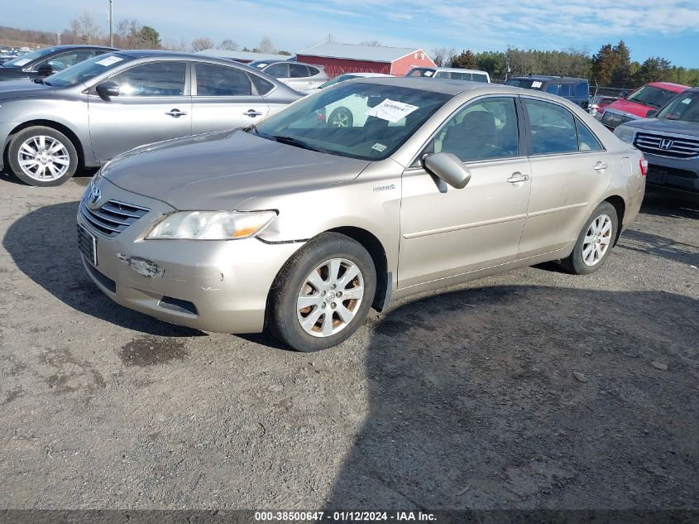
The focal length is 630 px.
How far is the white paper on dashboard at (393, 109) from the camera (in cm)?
448.0
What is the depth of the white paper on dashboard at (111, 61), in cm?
773.0
